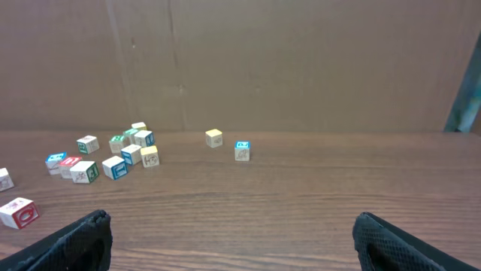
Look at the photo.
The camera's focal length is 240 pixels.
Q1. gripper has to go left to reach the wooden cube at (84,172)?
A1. yes

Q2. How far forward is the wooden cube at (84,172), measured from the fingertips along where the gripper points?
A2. ~11.6 inches

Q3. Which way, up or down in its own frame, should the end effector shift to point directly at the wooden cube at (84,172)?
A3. down

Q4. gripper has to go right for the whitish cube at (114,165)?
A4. no

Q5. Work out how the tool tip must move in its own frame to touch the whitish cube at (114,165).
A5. left 9.2 inches, then down 6.6 inches, then forward 12.3 inches

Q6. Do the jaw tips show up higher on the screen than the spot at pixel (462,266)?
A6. yes

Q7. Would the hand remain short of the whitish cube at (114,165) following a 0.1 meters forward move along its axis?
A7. yes

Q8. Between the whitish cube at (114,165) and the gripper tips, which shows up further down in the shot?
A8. the gripper tips

